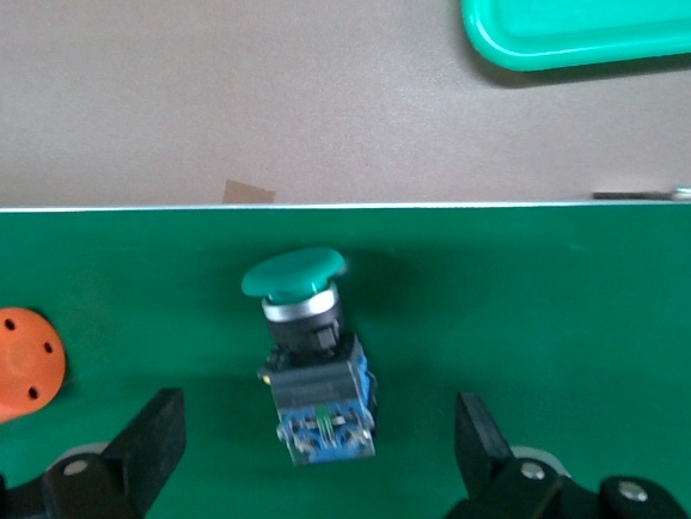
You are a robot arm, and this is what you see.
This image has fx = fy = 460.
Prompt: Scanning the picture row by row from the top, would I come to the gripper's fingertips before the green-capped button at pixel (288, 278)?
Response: No.

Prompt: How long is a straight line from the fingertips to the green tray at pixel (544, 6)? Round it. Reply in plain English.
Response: Distance from the fingertips to the green tray at pixel (544, 6): 22 cm.

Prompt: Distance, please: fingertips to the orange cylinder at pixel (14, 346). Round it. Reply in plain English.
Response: Straight-line range from the fingertips to the orange cylinder at pixel (14, 346): 13 cm.

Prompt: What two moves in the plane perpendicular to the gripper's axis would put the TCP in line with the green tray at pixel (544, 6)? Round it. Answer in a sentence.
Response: Aligning the claw with the green tray at pixel (544, 6) in the gripper frame takes 11 cm to the right and 17 cm up.

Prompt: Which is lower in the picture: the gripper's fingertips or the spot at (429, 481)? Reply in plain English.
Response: The spot at (429, 481) is lower in the picture.

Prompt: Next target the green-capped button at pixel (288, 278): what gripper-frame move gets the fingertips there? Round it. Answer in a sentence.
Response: The end effector reaches the green-capped button at pixel (288, 278) with its fingertips after moving 1 cm to the left, 4 cm up and 1 cm forward.

